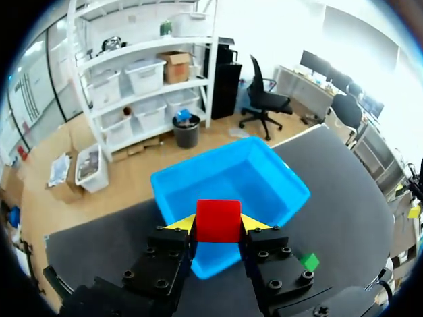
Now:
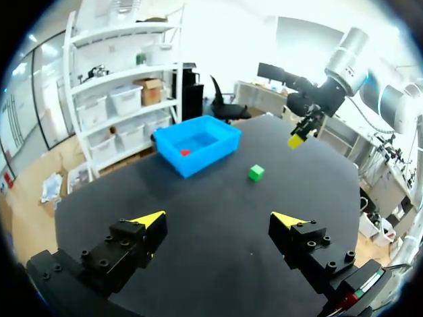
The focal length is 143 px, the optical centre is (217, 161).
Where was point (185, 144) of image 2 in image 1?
[211, 188]
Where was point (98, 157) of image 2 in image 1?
[111, 139]
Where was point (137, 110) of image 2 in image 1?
[158, 89]
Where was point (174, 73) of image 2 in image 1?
[207, 47]
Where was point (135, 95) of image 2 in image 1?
[156, 71]
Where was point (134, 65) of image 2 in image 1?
[157, 35]
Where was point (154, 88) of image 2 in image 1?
[180, 64]
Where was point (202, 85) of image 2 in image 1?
[239, 66]
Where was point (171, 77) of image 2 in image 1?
[203, 51]
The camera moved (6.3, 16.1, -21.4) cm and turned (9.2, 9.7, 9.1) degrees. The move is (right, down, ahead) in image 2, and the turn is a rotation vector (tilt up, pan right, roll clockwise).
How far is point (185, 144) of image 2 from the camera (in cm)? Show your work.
In image 1: (211, 188)
Lens distortion: small
Corrected for the turn = (211, 188) rotated by (-9.2, -9.7, -9.1) degrees = (192, 216)
Parallax in y = 216 − 144 = 72 px
Pixels from centre = 216 − 161 = 55 px
Depth = (focal length × move down − pixels from centre × move ahead) / parallax = (143 × 16.1 − 55 × (-21.4)) / 72 = (2302.3 − (-1177)) / 72 = 3479.3 / 72 = 48.3 cm
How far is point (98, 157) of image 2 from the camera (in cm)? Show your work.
In image 1: (111, 139)
Lens distortion: too large to triangulate
Estimated depth ≈ 106.8 cm
